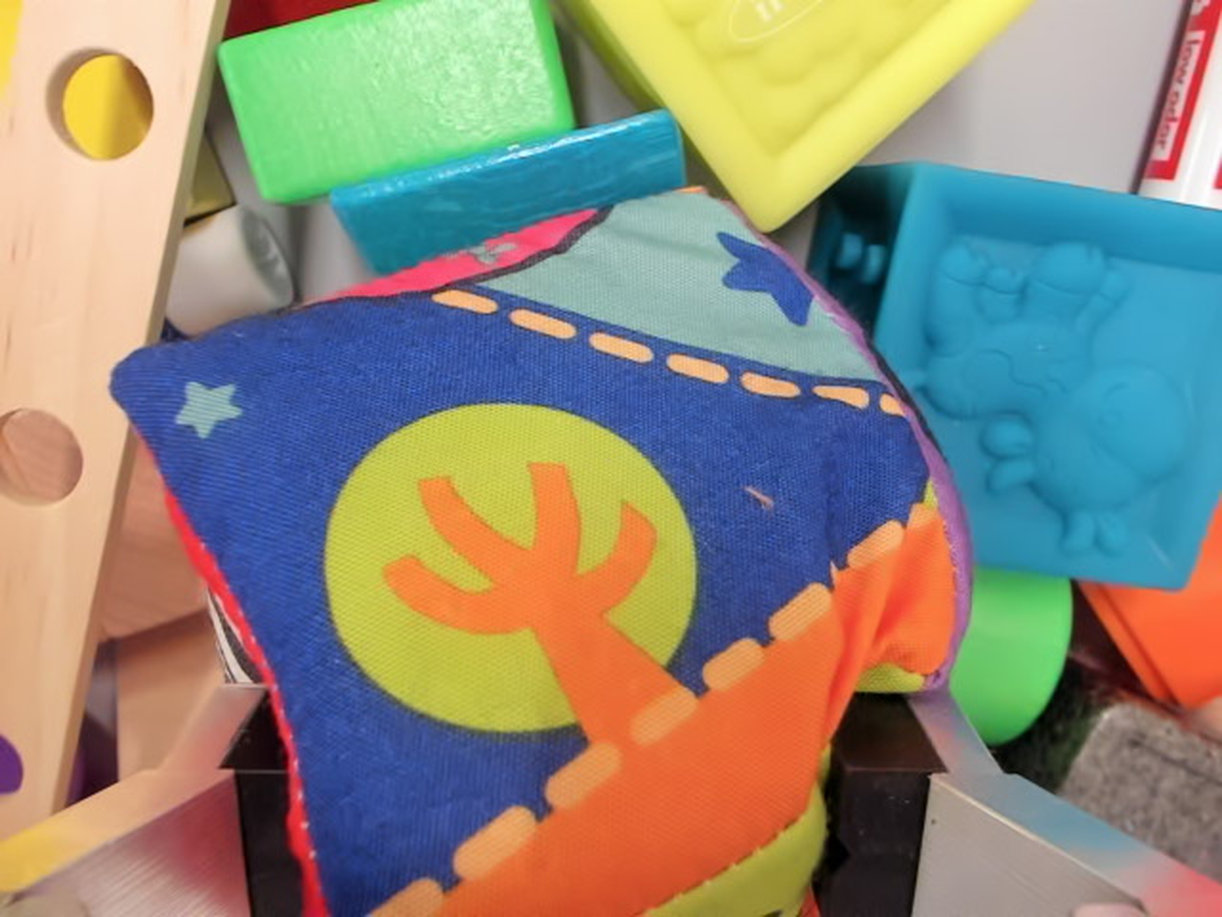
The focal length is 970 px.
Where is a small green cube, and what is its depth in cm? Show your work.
Location: (384, 86)
Endpoints: (239, 127), (555, 44)
Apparent span = sqrt((555 - 239)^2 + (127 - 44)^2) = 327 px
Actual span: about 4.5 cm
Depth = focal length * actual span / apparent span = 970 * 4.5 / 327 = 13.3 cm
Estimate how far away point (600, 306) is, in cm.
9.4
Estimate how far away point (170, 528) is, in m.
0.174
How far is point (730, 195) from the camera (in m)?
0.139
